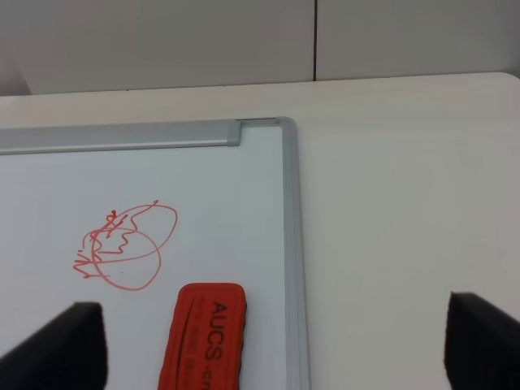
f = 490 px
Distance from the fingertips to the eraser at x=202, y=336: 0.28 meters.
